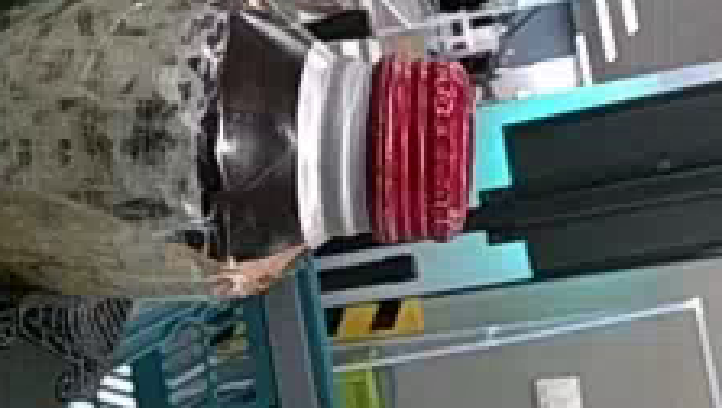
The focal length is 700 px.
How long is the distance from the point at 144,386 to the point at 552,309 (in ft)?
5.867

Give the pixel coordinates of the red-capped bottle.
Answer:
[72,131]

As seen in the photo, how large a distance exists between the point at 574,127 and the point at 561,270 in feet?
1.021

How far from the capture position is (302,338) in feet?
1.747

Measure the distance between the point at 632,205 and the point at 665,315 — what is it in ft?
2.865

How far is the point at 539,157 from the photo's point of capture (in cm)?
146.4

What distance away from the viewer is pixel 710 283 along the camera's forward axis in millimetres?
2049

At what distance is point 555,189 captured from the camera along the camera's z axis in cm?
140.6

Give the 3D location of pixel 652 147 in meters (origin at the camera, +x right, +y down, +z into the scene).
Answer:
(0.589, -0.115, 1.390)

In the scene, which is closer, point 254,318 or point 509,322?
point 254,318

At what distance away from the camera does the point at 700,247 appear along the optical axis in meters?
1.460

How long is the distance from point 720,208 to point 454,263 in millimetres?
979

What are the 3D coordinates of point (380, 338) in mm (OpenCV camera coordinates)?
(63, 410, 2215)

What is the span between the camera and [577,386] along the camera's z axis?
7.106ft

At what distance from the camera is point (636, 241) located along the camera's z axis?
145.8cm

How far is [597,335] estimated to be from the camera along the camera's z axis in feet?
7.040
